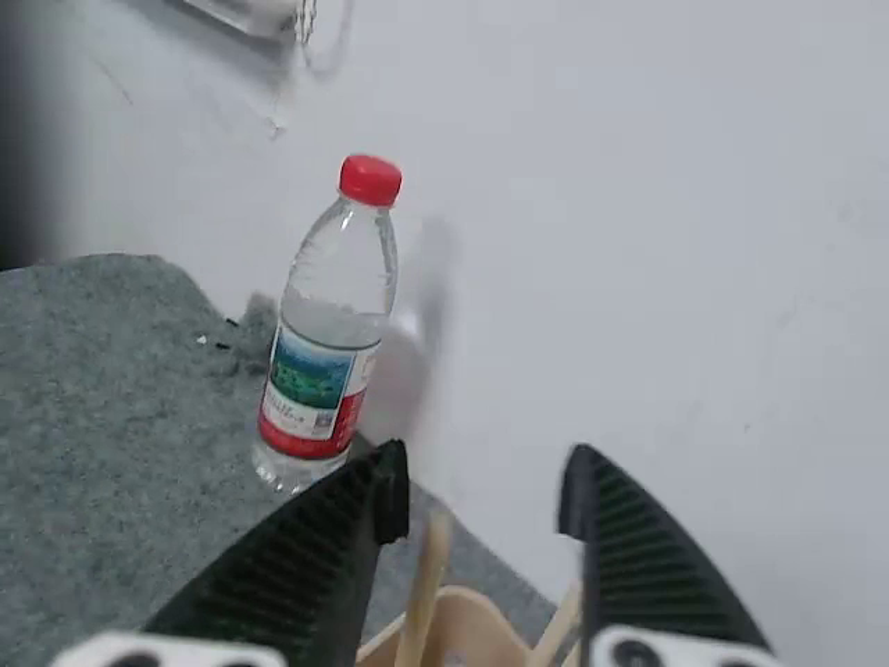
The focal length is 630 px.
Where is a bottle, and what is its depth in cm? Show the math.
Location: (328, 334)
Endpoints: (278, 313), (386, 337)
Span in pixels = sqrt((386 - 278)^2 + (337 - 313)^2) = 111 px
True span ≈ 6.0 cm
Depth = focal length * true span / span in pixels = 630 * 6.0 / 111 = 34.1 cm
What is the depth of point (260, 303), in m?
0.498
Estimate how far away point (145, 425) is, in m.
0.413
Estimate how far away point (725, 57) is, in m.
0.273
